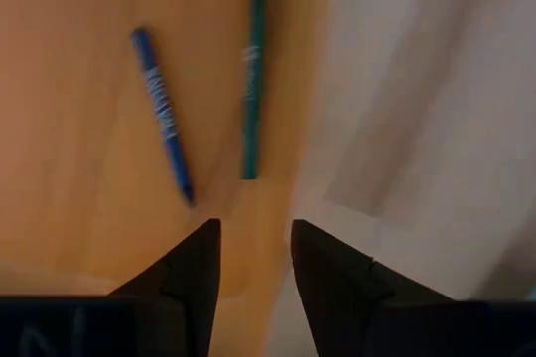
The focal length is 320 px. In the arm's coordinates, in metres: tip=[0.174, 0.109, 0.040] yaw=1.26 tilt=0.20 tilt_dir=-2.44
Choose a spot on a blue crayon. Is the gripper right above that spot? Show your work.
Blue crayon: at (154, 80)
Going straight down, the gripper lands at: (271, 194)
Gap right in the picture ≈ -0.055 m
Gap up in the picture ≈ 0.055 m
Picture right, in the arm's axes = (cos(yaw), sin(yaw)) = (cos(1.26), sin(1.26)) = (0.306, 0.952)
Picture up, in the arm's axes = (-sin(yaw), cos(yaw)) = (-0.952, 0.306)
Move = gap right × picture right + gap up × picture up = -0.055 × (0.306, 0.952) + 0.055 × (-0.952, 0.306) = (-0.069, -0.036) m
Goal = tip + move = (0.174, 0.109) + (-0.069, -0.036) = (0.105, 0.073) m
Distance to move = √((-0.069)² + (-0.036)²) = 0.078 m
Lined up (within 0.02 m)? 0.078 ≥ 0.02, so no
